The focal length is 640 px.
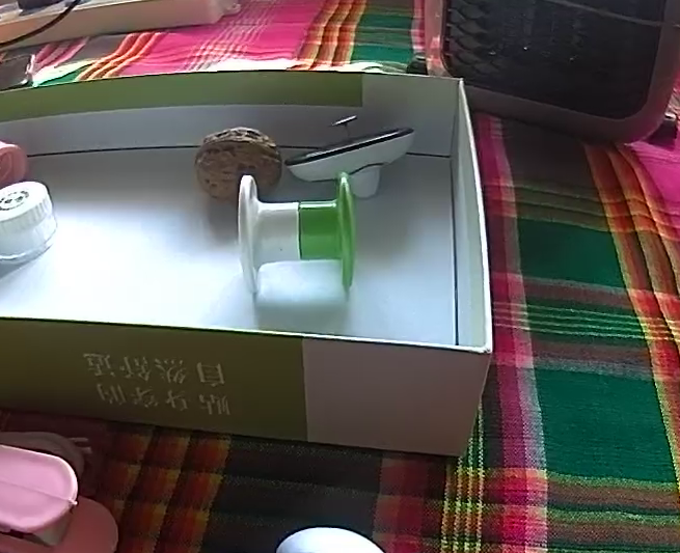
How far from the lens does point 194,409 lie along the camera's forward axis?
14.4 cm

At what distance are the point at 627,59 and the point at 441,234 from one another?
124mm

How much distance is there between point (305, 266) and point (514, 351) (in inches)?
2.71

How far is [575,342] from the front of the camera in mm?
177

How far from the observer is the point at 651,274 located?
0.205 metres

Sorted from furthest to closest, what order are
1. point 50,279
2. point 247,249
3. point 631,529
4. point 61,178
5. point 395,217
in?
point 61,178 > point 395,217 > point 50,279 > point 247,249 > point 631,529

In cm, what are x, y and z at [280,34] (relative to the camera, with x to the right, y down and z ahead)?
(-3.7, -16.2, 40.3)

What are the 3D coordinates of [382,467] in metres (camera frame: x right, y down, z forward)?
(0.010, 0.044, 0.144)

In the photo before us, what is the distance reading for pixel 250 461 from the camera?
0.476 feet

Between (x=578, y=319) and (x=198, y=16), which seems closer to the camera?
(x=578, y=319)

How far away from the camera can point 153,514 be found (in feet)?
0.439

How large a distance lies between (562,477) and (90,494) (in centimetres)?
11.3

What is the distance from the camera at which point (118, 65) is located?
361 mm

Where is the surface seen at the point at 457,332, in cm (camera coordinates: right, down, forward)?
(3.3, 1.5, 17.6)

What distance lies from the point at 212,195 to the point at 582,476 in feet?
0.525

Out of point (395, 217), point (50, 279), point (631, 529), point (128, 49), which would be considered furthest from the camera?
point (128, 49)

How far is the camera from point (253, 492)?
0.139 m

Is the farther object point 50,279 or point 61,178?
point 61,178

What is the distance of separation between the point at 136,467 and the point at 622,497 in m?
0.118

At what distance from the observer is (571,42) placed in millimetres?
250

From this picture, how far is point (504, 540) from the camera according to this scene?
12.9cm

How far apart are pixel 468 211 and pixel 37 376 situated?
123 mm
